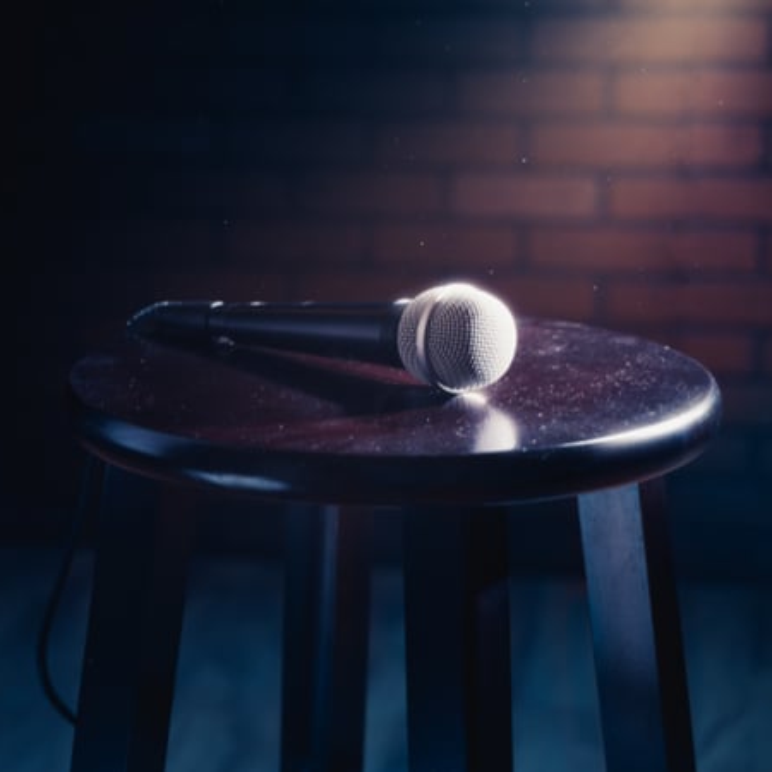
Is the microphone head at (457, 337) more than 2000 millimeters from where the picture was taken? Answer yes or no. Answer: No.
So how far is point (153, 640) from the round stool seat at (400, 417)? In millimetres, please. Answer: Approximately 152 millimeters.
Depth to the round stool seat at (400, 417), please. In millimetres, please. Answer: Approximately 813 millimeters.
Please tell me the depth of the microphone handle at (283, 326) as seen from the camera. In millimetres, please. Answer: Approximately 919 millimeters.
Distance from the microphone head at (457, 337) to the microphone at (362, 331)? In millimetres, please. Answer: Approximately 68 millimeters.
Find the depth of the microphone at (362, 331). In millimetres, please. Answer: Approximately 885 millimeters.
